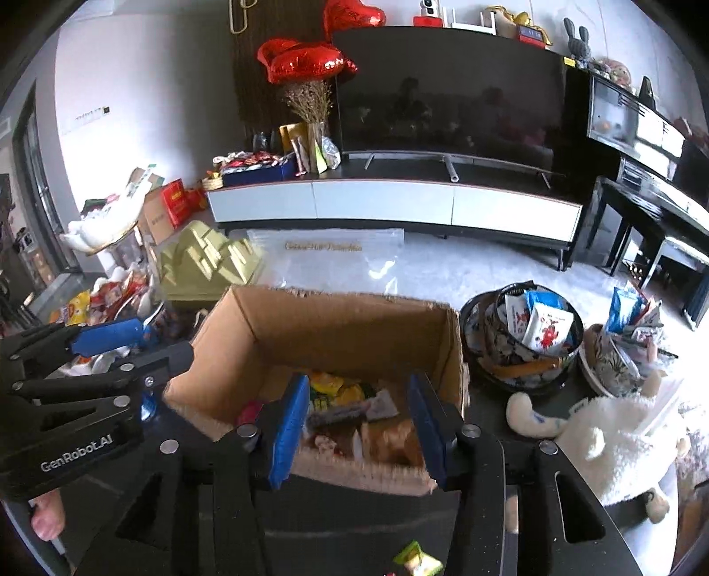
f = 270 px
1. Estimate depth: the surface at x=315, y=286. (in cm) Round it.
36 cm
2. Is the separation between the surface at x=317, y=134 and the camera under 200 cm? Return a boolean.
True
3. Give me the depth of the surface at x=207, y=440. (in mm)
294 mm
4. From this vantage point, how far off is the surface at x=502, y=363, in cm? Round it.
32 cm
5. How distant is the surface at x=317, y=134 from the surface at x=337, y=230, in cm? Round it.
119 cm
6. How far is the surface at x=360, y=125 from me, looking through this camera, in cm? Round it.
119 cm
